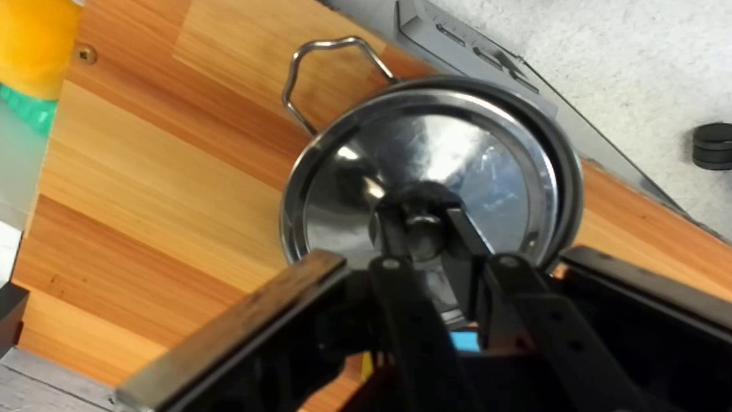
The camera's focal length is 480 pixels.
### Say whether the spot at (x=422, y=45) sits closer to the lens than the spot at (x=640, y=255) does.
no

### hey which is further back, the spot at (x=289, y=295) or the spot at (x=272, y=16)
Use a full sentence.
Of the spot at (x=289, y=295) and the spot at (x=272, y=16), the one farther from the camera is the spot at (x=272, y=16).

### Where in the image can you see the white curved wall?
There isn't a white curved wall in this view.

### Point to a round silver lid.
(x=351, y=168)

